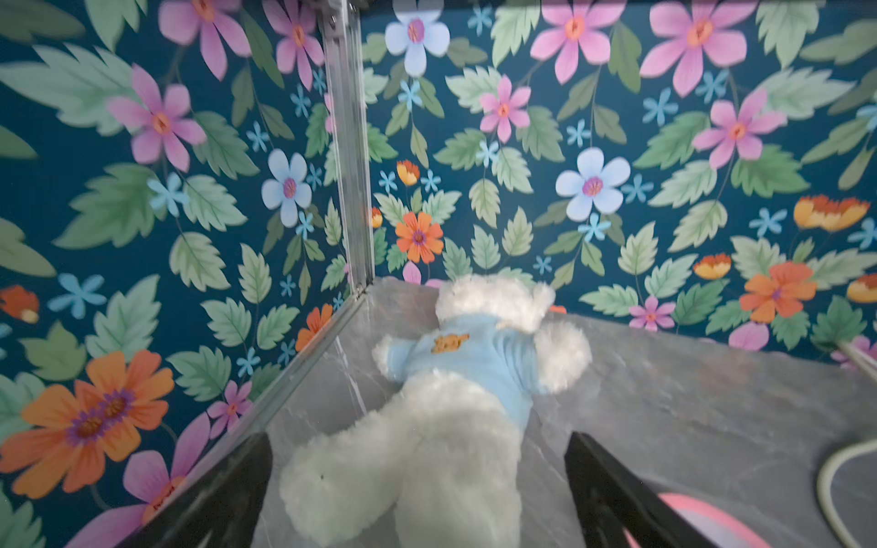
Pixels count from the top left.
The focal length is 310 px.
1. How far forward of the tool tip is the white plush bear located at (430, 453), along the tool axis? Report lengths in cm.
4.4
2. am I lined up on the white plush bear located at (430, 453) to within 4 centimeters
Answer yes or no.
No.
